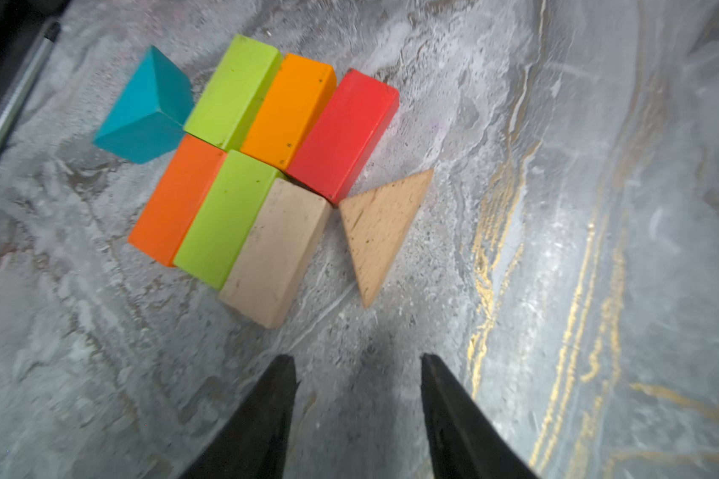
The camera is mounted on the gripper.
Can you tell me how I should move the hand, sideways, vertically and forward or back, to get to the plain wood triangle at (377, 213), in millimeters? Positive means right and down and forward.
(8, -31, 48)
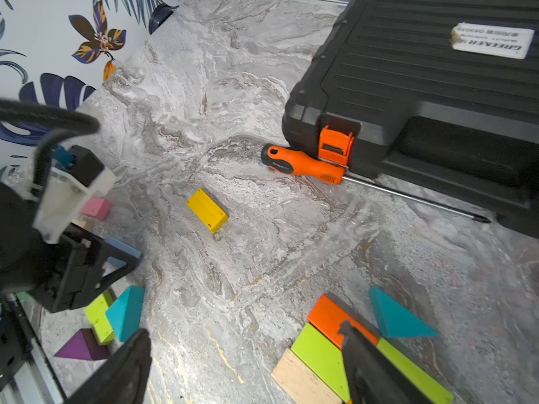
Can you tell me how I should move the hand, sideways, vertically and forward or back, to get to the lime green rectangular block at (315, 350), in millimeters? Count right and down and forward as positive.
(65, 130, 85)
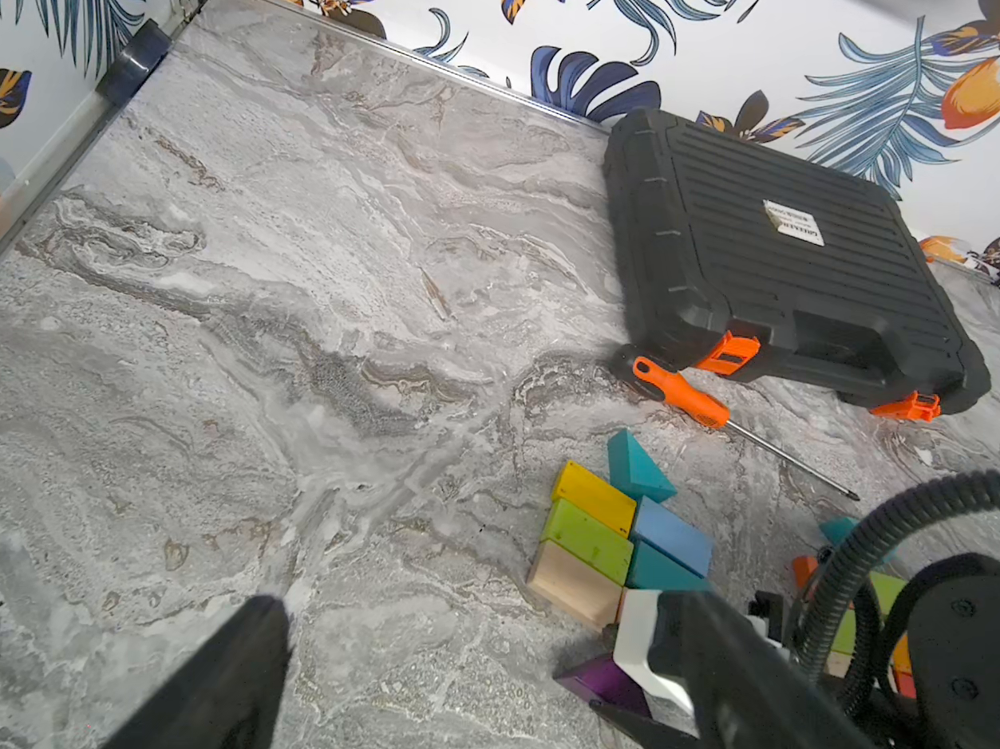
Can you tell me how I should move the hand, sideways, vertically and forward or back, to get to the purple block at (592, 680), in millimeters? Positive means right and down and forward.
(64, 240, 136)
